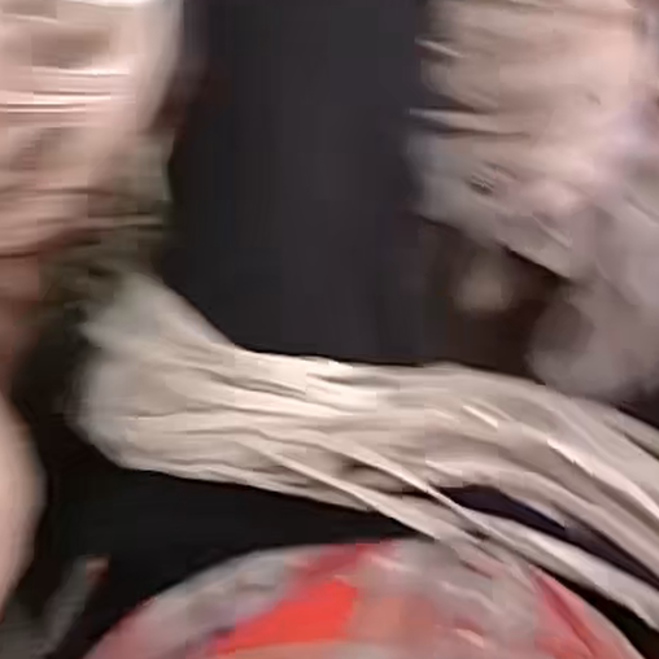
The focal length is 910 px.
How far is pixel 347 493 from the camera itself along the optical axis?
1.347ft

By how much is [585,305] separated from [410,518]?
0.971 feet

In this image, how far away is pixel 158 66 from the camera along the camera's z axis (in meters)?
0.391

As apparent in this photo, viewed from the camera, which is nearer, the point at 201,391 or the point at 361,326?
the point at 201,391

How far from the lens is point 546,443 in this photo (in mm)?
462

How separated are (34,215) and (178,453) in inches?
5.18

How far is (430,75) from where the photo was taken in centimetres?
56.4

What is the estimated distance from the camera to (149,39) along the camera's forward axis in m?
0.373

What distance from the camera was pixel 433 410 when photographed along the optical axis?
461 mm

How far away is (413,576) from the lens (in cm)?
35.8

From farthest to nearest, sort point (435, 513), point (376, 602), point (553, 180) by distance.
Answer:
point (553, 180) → point (435, 513) → point (376, 602)

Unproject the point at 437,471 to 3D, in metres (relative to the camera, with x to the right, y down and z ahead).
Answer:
(0.049, 0.063, 0.421)

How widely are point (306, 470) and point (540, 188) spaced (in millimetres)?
268

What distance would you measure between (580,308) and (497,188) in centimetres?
11.5

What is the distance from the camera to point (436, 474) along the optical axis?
1.375 feet

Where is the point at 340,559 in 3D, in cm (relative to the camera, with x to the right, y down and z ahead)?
(0.4, 9.0, 37.2)

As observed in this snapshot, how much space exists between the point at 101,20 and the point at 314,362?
19.4cm

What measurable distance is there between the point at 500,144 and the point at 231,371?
0.253 m

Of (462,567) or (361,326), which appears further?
(361,326)

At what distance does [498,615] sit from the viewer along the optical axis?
0.345m

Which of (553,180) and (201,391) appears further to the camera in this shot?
(553,180)

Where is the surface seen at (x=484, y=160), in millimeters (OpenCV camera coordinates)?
(100, -110, 581)

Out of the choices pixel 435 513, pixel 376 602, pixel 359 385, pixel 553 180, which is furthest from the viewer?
pixel 553 180
